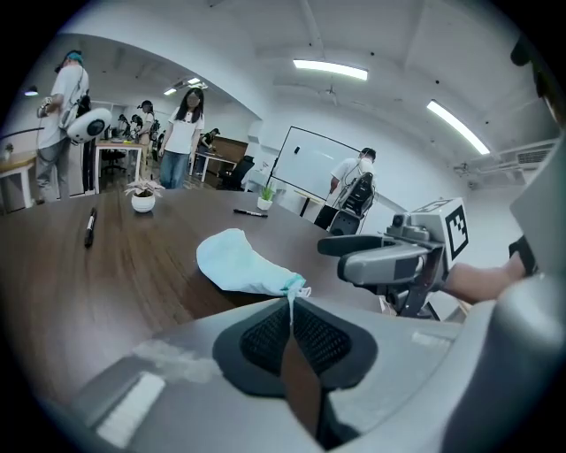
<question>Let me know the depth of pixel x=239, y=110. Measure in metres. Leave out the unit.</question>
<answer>2.89</answer>
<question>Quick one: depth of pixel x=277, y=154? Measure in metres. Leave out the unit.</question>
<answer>2.99</answer>
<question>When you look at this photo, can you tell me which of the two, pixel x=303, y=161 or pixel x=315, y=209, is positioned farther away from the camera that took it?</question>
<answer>pixel x=315, y=209</answer>
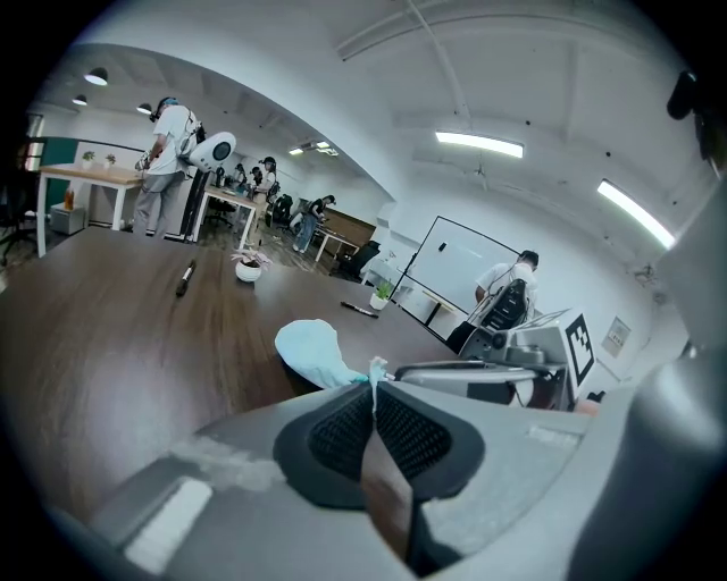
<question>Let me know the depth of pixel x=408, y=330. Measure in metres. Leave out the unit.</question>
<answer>0.63</answer>
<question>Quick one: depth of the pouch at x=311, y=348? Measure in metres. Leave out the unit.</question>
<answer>0.23</answer>
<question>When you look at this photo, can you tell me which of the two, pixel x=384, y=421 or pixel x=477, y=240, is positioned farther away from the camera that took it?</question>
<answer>pixel x=477, y=240</answer>
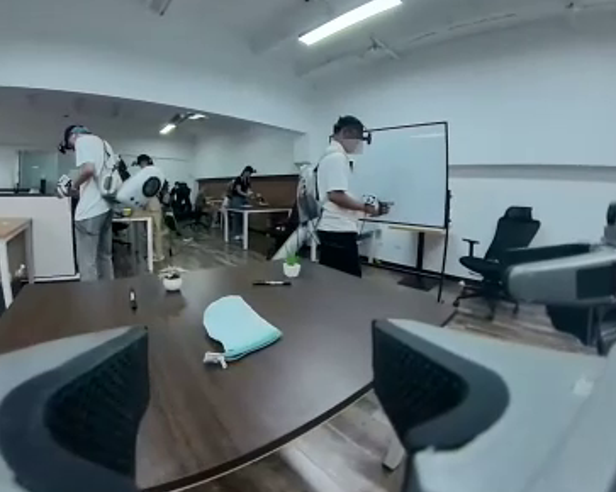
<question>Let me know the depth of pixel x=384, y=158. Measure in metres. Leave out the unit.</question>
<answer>2.23</answer>
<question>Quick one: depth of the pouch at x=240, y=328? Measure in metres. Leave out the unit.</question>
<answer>0.59</answer>
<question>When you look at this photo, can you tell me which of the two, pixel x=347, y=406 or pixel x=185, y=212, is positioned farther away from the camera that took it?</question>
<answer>pixel x=185, y=212</answer>
